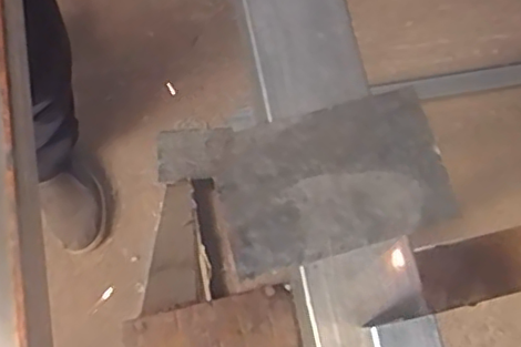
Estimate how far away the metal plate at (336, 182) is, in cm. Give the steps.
Edges: (221, 210), (438, 149)
Physical span ≈ 15.7 cm
Span in the image = sqrt((438 - 221)^2 + (210 - 149)^2) = 225 px
Focal length ≈ 640 px
Distance from the camera = focal length * physical span / span in the image = 640 * 15.7 / 225 = 44.7 cm
